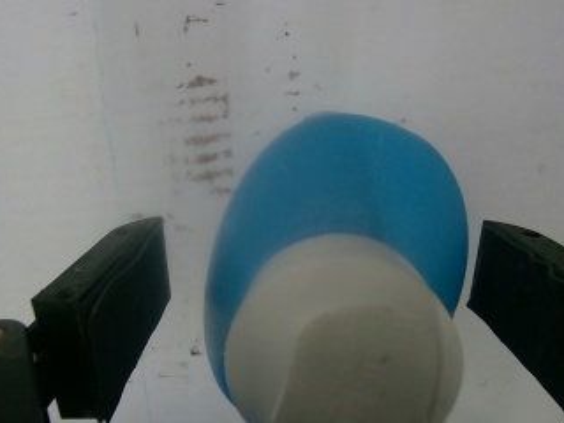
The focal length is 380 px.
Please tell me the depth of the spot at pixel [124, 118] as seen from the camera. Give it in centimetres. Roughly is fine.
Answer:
Its depth is about 24 centimetres.
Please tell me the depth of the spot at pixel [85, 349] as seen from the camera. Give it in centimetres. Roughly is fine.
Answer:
Its depth is about 6 centimetres.
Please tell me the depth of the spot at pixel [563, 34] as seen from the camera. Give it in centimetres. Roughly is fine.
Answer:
Its depth is about 21 centimetres.
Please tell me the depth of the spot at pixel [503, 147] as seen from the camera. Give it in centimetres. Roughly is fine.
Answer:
Its depth is about 22 centimetres.
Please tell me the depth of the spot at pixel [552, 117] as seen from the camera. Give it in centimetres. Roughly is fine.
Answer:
Its depth is about 22 centimetres.
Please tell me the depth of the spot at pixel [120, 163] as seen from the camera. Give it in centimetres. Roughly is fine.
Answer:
Its depth is about 24 centimetres.
